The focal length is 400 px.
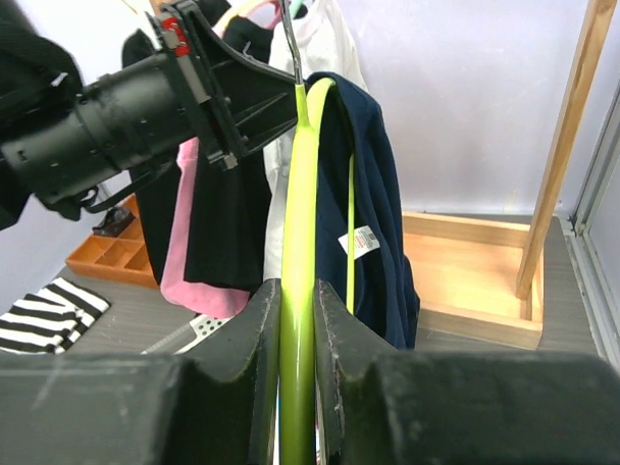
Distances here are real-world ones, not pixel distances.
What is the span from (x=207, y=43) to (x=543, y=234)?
526 mm

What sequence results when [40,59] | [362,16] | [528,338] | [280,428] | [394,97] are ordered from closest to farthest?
[280,428] < [40,59] < [528,338] < [362,16] < [394,97]

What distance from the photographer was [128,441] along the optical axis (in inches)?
1.15

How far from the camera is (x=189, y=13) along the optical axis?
0.226 m

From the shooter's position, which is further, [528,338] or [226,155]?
[528,338]

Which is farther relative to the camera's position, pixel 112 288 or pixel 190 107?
pixel 112 288

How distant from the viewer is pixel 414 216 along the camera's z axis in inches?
32.06

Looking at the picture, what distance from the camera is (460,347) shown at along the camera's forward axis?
0.635m

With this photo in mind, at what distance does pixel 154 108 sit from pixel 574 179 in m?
0.835

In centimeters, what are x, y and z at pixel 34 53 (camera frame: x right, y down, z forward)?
(-14.7, -9.5, 21.0)

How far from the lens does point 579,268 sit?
0.728 metres

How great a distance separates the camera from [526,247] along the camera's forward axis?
62.0 cm

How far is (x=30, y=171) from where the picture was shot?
230 mm

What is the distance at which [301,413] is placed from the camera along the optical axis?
0.358ft

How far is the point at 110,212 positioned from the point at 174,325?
16.03 inches

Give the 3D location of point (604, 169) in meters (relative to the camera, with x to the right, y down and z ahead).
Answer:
(0.542, -0.115, 0.742)

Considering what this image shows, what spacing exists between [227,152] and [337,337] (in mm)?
203

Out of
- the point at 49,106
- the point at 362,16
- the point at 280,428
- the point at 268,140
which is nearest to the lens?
the point at 280,428

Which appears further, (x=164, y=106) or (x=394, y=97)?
(x=394, y=97)

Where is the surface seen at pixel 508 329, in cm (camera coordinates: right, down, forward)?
(29.8, 14.6, 60.0)

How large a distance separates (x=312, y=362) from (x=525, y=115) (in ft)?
2.552

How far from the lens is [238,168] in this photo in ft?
1.337

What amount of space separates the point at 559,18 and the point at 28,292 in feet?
3.852
